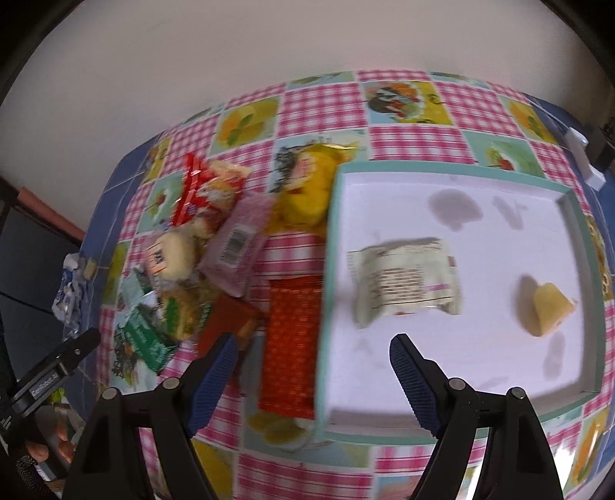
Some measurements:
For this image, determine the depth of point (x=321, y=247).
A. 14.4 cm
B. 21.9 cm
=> B. 21.9 cm
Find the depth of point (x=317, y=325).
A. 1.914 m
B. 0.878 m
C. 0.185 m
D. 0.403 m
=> C. 0.185 m
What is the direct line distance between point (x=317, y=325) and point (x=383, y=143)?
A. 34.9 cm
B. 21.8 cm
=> B. 21.8 cm
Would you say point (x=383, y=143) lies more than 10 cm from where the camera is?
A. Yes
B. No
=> A. Yes
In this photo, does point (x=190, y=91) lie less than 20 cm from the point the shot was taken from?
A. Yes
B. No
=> B. No
